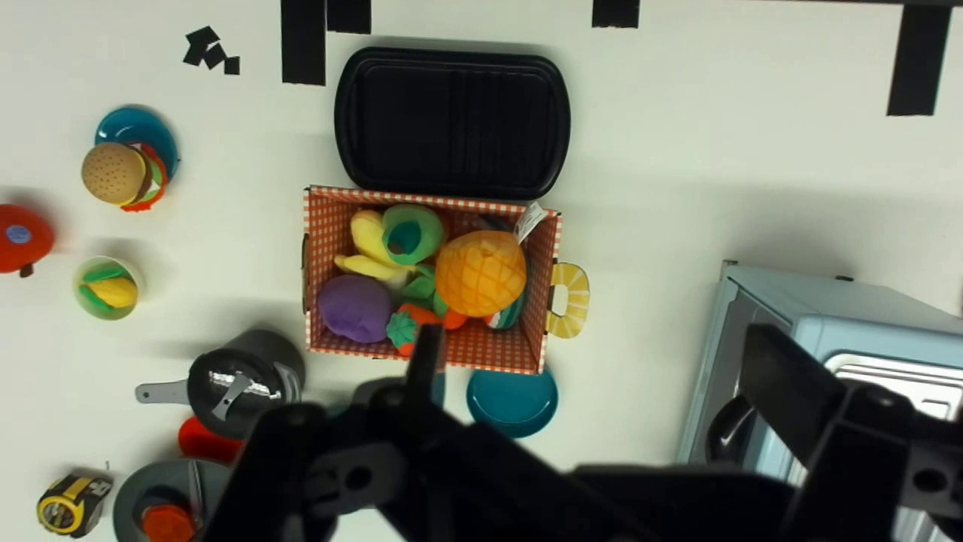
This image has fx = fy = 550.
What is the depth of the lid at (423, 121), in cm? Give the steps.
Actual span ≈ 26.0 cm
Edge pixels: (335, 117), (569, 130)
Apparent span = sqrt((569 - 335)^2 + (130 - 117)^2) = 234 px
Depth = focal length * actual span / apparent span = 550 * 26.0 / 234 = 61.1 cm
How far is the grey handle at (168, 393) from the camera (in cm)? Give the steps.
Actual span ≈ 6.2 cm
Edge pixels: (136, 397), (187, 392)
Apparent span = sqrt((187 - 136)^2 + (397 - 392)^2) = 51 px
Depth = focal length * actual span / apparent span = 550 * 6.2 / 51 = 66.9 cm
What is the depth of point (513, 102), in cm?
62.0
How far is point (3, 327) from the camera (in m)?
0.710
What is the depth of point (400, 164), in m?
0.645
